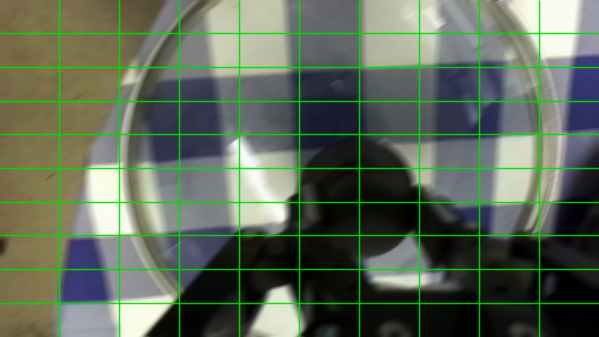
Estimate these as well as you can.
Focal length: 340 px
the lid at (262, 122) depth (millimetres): 191
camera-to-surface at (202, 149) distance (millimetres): 193
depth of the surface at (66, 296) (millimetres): 212
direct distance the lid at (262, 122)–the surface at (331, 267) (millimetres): 113
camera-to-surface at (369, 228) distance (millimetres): 153
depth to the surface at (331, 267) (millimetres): 97
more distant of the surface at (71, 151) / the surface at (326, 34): surface at (71, 151)
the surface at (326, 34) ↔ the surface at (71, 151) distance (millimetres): 927
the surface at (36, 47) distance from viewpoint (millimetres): 816
